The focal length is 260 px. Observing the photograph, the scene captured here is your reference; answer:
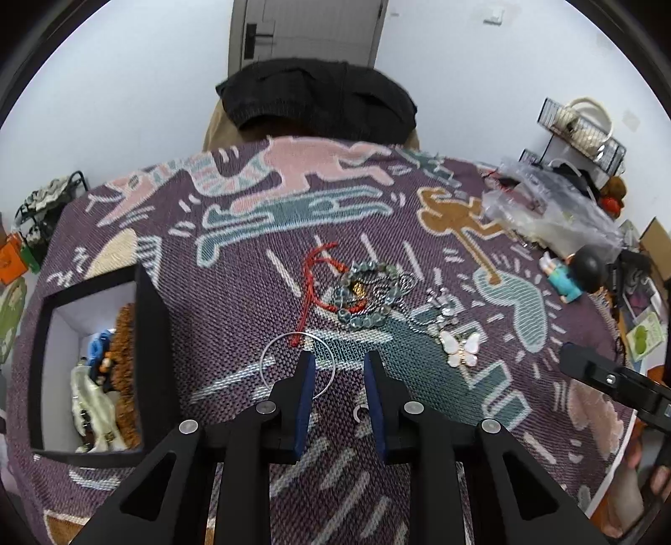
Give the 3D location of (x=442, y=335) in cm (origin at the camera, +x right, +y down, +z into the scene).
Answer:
(8.4, 3.5, 19.5)

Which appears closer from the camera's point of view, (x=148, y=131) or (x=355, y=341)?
(x=355, y=341)

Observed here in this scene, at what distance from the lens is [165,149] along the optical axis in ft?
3.596

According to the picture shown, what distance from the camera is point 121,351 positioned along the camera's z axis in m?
0.095

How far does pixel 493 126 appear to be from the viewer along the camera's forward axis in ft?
2.314

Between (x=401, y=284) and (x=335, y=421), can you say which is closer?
(x=335, y=421)

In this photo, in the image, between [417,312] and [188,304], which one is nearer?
[188,304]

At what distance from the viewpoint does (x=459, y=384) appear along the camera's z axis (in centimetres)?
17.3

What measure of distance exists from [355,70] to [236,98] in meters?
0.302

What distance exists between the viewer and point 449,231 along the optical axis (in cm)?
29.4

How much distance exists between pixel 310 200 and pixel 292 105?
0.319m

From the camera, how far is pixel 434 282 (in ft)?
0.769

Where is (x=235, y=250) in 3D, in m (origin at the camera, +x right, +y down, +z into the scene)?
(-0.095, -0.038, 0.224)

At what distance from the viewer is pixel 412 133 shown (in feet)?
1.736

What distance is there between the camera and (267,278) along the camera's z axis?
21.0 cm

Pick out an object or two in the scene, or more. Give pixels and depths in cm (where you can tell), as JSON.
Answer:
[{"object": "black box", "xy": [155, 335], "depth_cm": 12.8}, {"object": "cloth", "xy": [234, 268], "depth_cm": 21.1}, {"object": "thin wire hoop", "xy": [293, 360]}, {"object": "bead bracelet", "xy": [366, 294]}]

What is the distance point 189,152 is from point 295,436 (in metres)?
1.652

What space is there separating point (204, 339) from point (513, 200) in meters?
0.447
